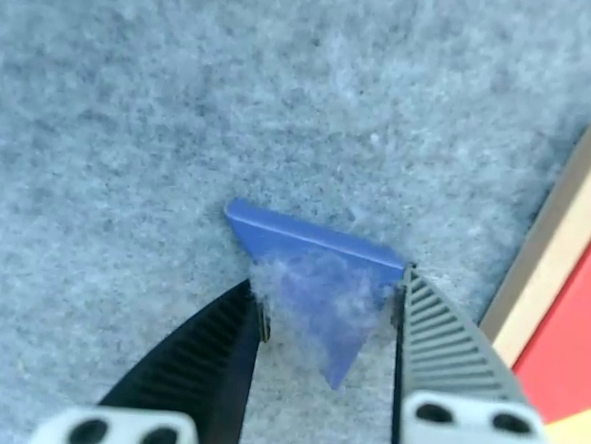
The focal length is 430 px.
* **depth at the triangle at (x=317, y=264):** 0.106 m
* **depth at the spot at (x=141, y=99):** 0.095 m
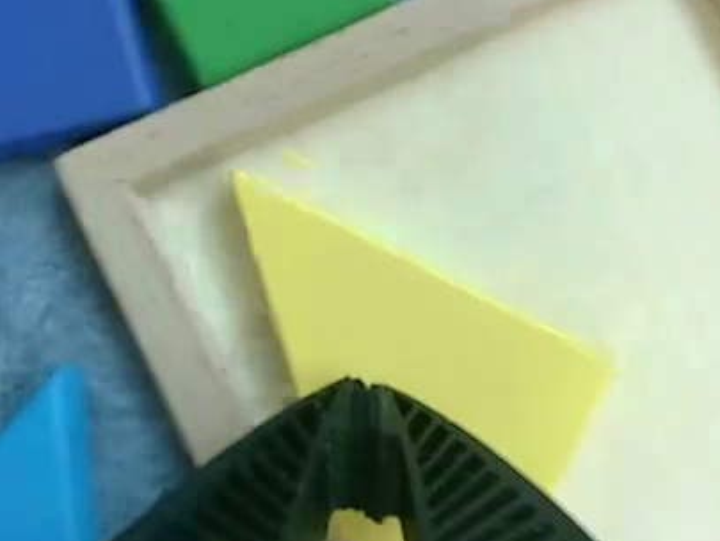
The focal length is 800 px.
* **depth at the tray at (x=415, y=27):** 0.119 m
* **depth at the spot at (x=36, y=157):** 0.126 m
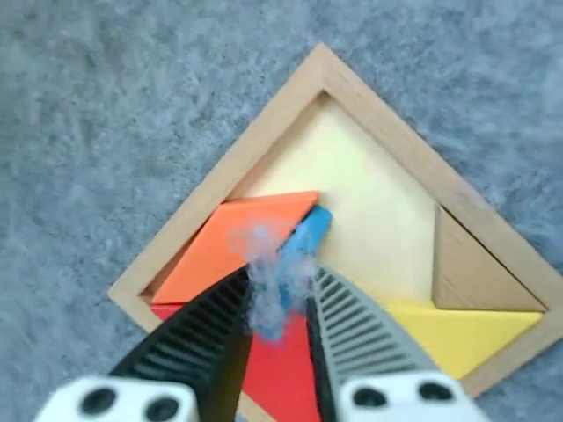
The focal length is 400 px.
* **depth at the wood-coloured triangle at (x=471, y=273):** 0.128 m
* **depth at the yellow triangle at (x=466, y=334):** 0.133 m
